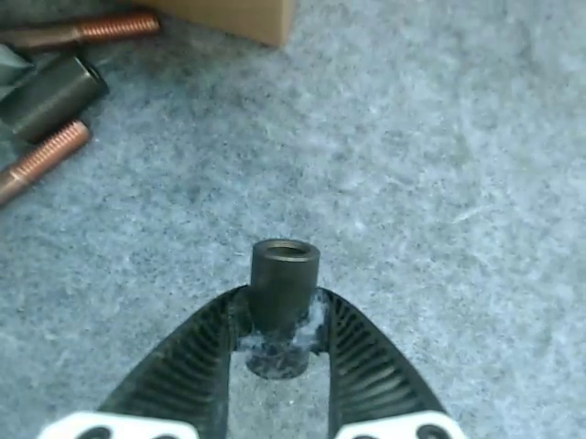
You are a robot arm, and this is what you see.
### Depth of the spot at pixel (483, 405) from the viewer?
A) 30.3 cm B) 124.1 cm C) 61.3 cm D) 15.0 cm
D) 15.0 cm

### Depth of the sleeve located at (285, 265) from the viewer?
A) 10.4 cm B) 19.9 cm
A) 10.4 cm

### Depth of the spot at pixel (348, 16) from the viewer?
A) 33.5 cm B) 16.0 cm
B) 16.0 cm

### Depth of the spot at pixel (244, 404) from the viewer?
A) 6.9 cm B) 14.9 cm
B) 14.9 cm

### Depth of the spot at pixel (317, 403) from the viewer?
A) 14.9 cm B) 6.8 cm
A) 14.9 cm

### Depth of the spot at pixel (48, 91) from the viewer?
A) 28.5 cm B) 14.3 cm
B) 14.3 cm

